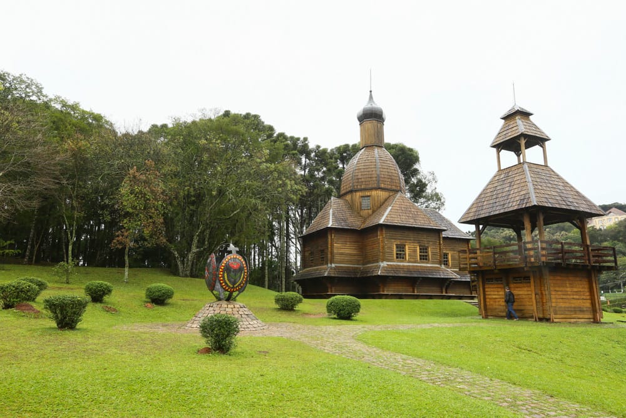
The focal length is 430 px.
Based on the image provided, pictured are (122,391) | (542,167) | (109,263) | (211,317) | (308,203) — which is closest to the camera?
(122,391)

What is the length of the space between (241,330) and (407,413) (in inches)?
352

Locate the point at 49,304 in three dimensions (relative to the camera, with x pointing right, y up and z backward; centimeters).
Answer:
(-718, -259, -1162)

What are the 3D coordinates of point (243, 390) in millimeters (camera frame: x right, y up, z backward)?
(-1117, -2921, -6898)

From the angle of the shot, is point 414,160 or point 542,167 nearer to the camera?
point 542,167

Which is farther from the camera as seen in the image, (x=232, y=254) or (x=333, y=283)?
(x=333, y=283)

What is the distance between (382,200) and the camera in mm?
33688

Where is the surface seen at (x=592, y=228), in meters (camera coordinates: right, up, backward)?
(44.77, -3.11, -68.44)

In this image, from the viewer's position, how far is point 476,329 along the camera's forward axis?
15.6 m

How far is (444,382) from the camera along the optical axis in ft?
28.2

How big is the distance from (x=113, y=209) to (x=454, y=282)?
28.7m

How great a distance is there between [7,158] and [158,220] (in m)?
9.75

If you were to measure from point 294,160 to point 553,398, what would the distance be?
3187cm

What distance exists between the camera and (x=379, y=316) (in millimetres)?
21281

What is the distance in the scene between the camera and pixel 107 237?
124ft

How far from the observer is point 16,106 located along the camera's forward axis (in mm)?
24891

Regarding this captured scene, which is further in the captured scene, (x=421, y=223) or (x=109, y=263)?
(x=109, y=263)

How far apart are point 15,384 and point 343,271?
84.5 feet

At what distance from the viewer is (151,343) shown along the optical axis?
1080 cm

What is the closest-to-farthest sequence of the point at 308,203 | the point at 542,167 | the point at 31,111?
the point at 542,167 → the point at 31,111 → the point at 308,203

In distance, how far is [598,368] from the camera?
12.2m

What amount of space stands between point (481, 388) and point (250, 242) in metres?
27.8

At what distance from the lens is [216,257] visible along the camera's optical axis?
16344 millimetres
